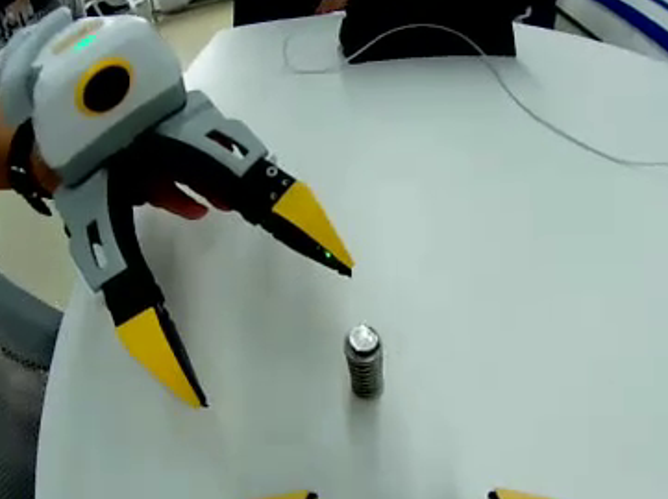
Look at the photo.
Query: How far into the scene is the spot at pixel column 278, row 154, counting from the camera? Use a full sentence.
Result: In this image, the depth of the spot at pixel column 278, row 154 is roughly 32.2 centimetres.
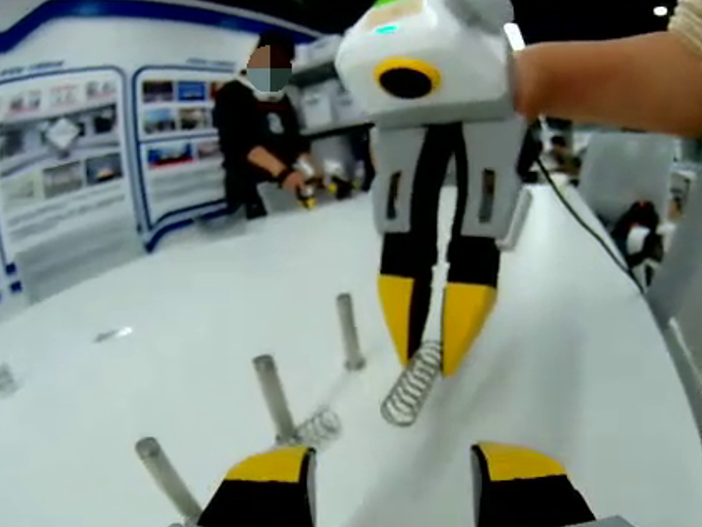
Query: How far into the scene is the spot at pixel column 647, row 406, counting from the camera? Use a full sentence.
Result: In this image, the depth of the spot at pixel column 647, row 406 is roughly 14.9 centimetres.
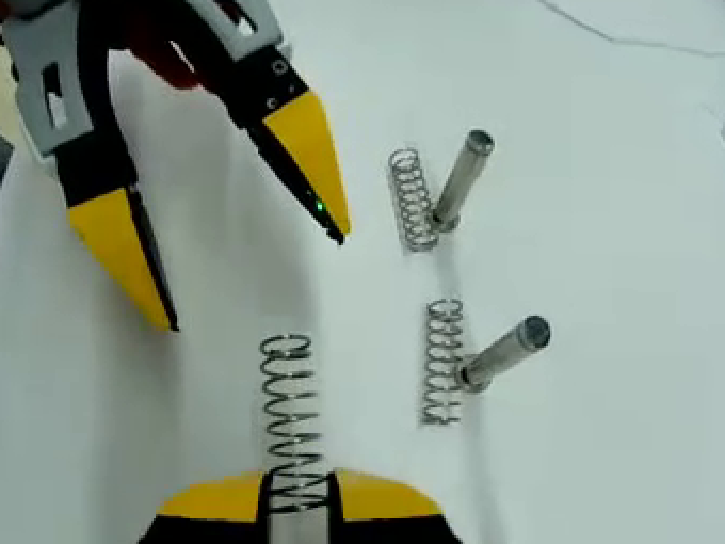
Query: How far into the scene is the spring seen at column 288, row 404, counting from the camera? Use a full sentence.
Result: In this image, the depth of the spring seen at column 288, row 404 is roughly 17.0 centimetres.
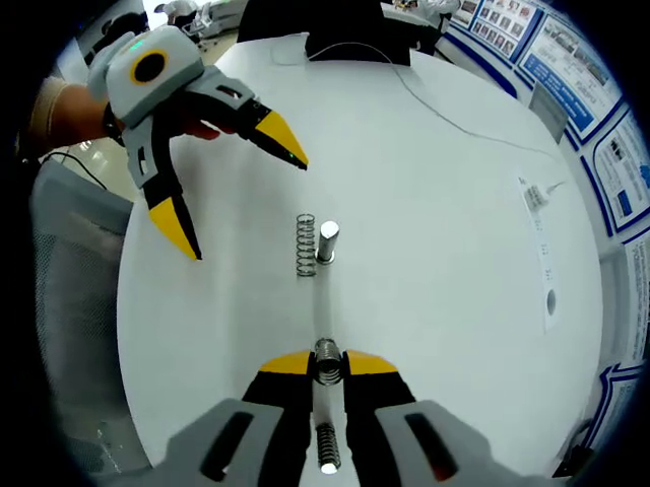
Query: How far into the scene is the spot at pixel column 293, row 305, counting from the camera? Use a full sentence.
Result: In this image, the depth of the spot at pixel column 293, row 305 is roughly 16.9 centimetres.
